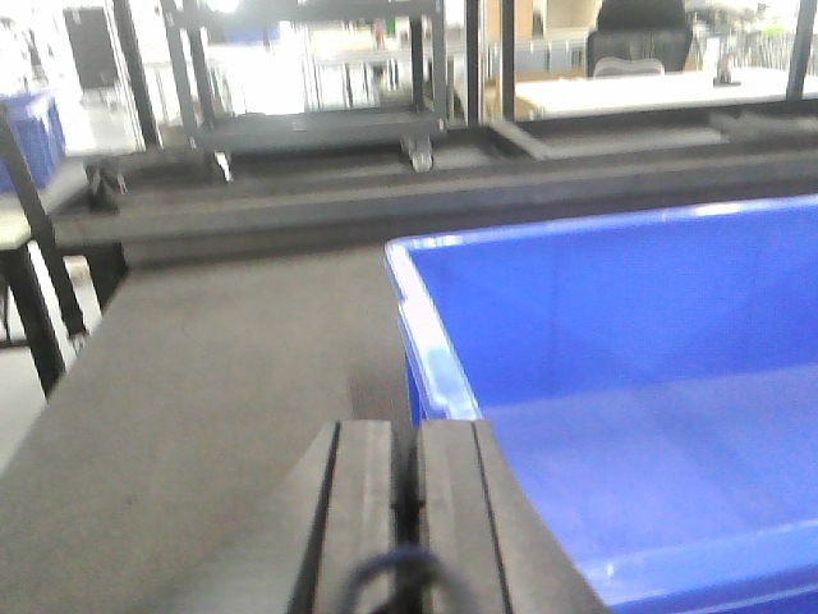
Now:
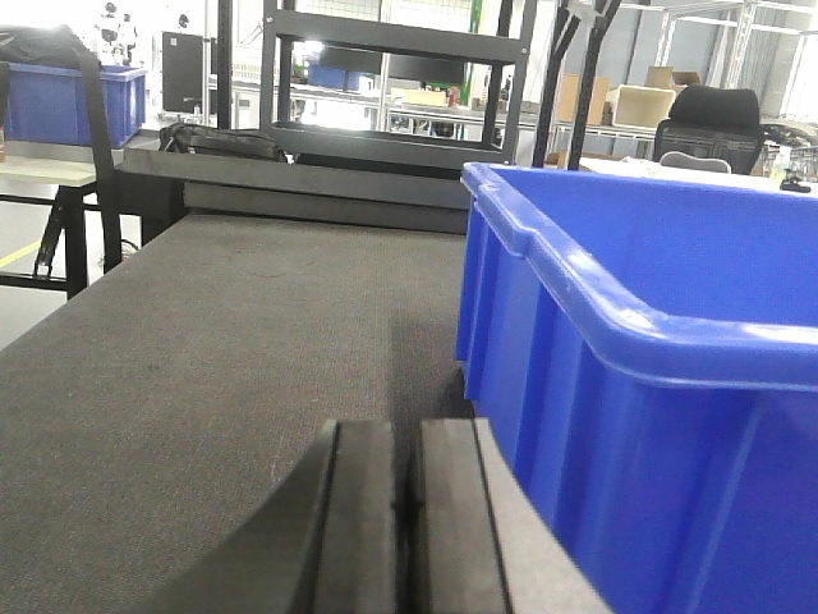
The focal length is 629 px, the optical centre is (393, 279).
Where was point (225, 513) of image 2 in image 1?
out of view
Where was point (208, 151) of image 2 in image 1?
[139, 179]
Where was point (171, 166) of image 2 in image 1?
[103, 228]
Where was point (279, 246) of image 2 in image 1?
[229, 297]
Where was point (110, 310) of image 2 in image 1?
[78, 429]
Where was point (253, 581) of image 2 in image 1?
on the gripper
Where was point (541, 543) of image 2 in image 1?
on the gripper
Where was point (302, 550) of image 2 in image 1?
on the gripper
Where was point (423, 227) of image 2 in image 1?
[367, 239]
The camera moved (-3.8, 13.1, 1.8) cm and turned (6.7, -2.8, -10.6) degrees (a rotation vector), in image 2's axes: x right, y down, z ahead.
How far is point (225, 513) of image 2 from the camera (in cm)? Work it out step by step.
Match in image 1: out of view, so can't triangulate
Depth ~ 33.6 cm
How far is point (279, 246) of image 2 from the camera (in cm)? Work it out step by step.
Match in image 1: (229, 297)
Lens distortion: small
With the camera's turn undone = (229, 297) rotated by (-6.7, 2.8, 10.6) degrees = (253, 342)
Shift in y = 342 - 246 = 96 px
Pixels from centre = 342 - 279 = 63 px
Depth = (focal length * move down - pixels from centre * move ahead) / shift = (629 * 13.1 - 63 * 1.8) / 96 = (8239.9 - 113.4) / 96 = 8126.5 / 96 = 84.7 cm
